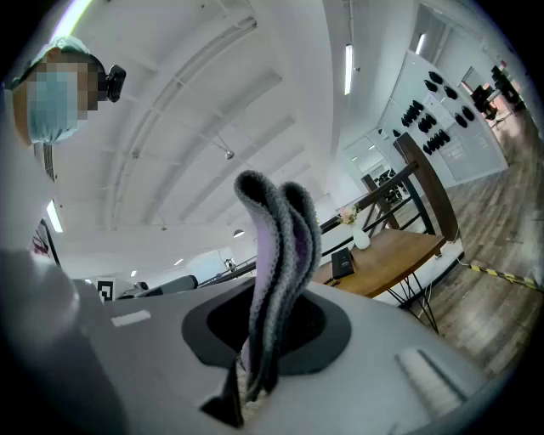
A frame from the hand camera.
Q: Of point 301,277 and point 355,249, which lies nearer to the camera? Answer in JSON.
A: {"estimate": "point 301,277"}
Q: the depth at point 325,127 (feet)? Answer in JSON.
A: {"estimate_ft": 7.4}
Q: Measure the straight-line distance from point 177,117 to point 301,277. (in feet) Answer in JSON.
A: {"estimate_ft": 11.8}
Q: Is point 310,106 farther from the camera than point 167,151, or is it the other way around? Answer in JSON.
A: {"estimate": "point 167,151"}
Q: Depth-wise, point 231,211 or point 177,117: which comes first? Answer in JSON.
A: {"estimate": "point 177,117"}
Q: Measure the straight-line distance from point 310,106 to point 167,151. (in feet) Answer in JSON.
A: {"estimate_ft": 11.9}
